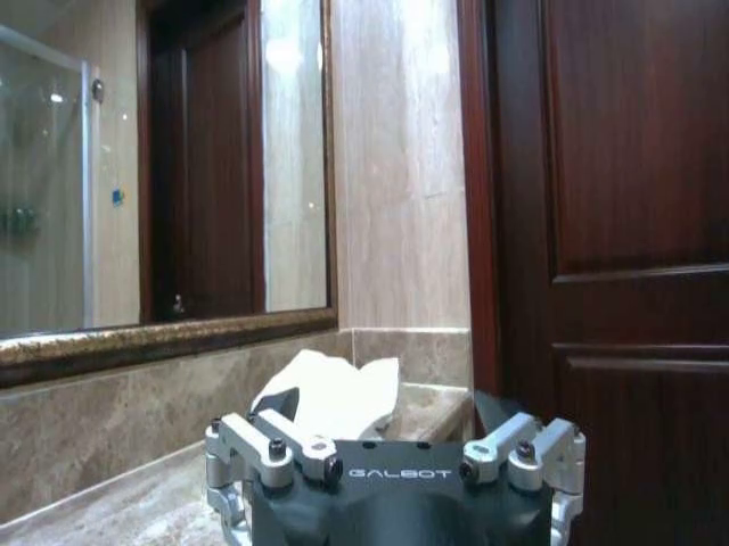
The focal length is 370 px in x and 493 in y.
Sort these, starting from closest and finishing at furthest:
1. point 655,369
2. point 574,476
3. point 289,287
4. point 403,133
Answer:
1. point 574,476
2. point 655,369
3. point 403,133
4. point 289,287

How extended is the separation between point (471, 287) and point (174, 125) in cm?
160.4

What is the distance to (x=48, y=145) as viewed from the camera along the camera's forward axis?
2084 millimetres

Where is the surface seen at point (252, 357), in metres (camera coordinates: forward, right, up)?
(0.821, -0.256, -0.131)

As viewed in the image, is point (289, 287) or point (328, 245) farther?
point (289, 287)

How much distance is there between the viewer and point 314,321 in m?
1.00

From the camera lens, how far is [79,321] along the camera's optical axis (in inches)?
77.17

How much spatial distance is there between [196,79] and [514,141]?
149.2cm

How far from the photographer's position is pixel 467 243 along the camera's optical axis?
40.29 inches

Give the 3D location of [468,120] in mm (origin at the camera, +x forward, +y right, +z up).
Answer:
(1005, 271, 322)

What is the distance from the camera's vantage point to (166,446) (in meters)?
0.64

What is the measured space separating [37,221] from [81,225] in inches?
13.56

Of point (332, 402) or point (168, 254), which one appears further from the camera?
point (168, 254)

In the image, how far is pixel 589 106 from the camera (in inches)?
37.95

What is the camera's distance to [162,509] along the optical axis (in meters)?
0.49

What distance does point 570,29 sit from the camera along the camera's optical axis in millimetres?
987

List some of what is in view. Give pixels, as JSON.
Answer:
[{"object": "framed mirror", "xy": [171, 171]}]

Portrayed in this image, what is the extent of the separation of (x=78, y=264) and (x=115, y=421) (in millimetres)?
1845
